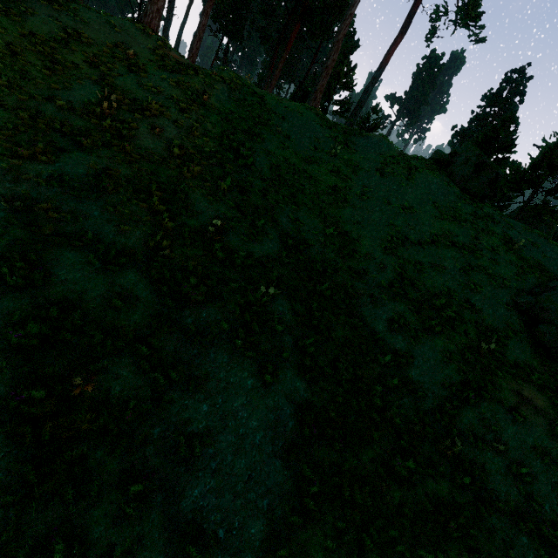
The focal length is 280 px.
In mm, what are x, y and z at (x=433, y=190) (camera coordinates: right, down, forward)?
(8689, -4968, 15664)

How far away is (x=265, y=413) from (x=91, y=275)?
16.7 feet

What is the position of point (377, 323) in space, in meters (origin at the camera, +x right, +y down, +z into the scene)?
(3.72, 1.67, 10.57)

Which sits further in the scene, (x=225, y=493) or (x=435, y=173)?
(x=435, y=173)

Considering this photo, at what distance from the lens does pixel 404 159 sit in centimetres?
1658

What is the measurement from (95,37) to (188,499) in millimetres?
18065

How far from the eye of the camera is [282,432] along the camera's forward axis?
6332mm

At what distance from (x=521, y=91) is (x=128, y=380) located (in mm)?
72796

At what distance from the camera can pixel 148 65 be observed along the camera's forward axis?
13.3 metres

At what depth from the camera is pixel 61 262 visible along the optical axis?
255 inches

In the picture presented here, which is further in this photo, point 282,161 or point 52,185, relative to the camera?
point 282,161

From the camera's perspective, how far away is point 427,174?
1611 cm

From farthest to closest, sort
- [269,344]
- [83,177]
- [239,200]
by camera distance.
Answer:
[239,200] → [83,177] → [269,344]

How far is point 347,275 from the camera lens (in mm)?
12039

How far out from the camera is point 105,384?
5.42 m

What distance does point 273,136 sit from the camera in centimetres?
1498

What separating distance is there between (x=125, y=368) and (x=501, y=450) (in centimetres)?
1077

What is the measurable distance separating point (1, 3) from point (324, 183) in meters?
15.2

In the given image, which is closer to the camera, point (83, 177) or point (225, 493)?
point (225, 493)

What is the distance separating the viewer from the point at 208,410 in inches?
231

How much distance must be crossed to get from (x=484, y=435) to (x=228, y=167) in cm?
1338

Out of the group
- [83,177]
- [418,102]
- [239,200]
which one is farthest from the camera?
[418,102]

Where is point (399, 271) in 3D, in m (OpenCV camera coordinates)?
(5.39, -0.33, 12.45)
